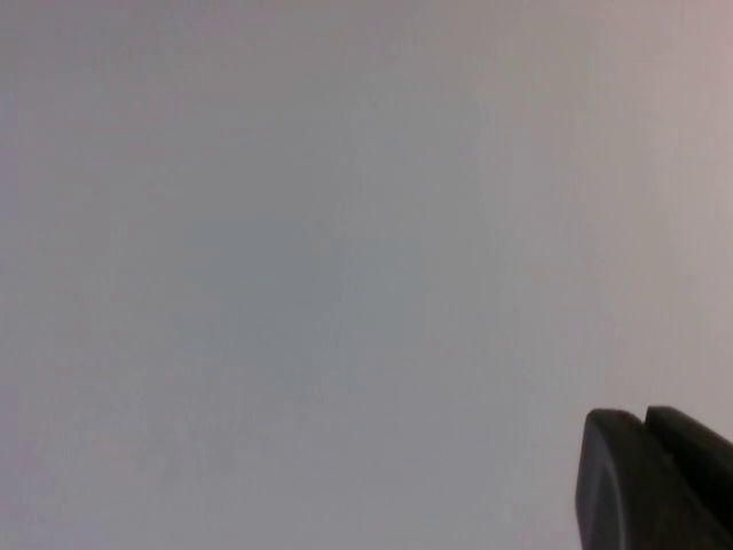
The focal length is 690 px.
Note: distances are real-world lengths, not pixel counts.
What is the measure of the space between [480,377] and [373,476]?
0.075m

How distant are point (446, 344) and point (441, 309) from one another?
0.018m

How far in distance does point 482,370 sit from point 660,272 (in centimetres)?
10.8

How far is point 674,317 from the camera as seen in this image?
14.47 inches

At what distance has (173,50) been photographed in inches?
14.84

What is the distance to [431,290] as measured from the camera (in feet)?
1.202

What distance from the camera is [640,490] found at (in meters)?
0.084

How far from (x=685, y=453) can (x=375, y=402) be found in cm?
27.2

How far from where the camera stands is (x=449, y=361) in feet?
1.193

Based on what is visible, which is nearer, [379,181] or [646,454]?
[646,454]

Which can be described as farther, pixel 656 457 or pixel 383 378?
pixel 383 378

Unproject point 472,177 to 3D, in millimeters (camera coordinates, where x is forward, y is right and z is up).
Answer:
(371, 59, 58)

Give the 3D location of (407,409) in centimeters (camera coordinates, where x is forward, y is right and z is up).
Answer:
(36.2, 2.4, -6.6)

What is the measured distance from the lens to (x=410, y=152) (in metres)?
0.373

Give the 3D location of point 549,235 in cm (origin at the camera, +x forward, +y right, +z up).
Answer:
(37.0, 10.0, 2.6)

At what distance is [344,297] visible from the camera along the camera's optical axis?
1.197 feet

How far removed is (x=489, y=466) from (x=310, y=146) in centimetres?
19.4

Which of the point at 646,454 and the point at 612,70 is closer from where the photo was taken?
the point at 646,454

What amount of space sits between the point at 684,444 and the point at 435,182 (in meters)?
0.285

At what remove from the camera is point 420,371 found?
363 millimetres

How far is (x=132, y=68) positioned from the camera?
375 mm
